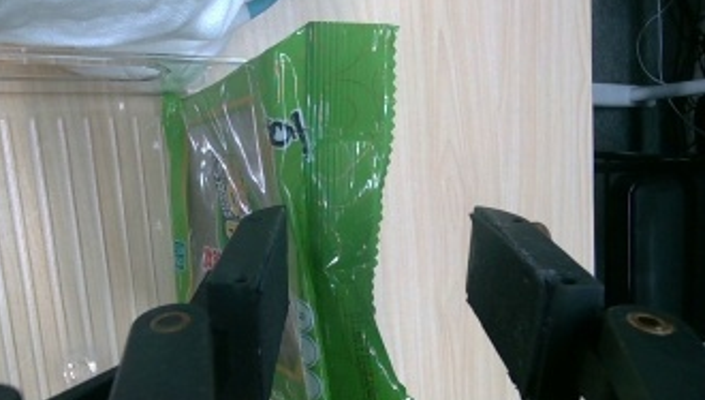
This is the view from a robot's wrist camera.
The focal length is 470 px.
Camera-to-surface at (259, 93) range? approx. 0.120m
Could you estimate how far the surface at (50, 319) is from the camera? approx. 0.205m
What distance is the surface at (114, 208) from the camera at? approx. 0.216m
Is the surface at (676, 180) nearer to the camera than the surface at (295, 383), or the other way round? the surface at (295, 383)
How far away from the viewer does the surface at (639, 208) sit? approx. 0.867m
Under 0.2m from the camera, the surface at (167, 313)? yes
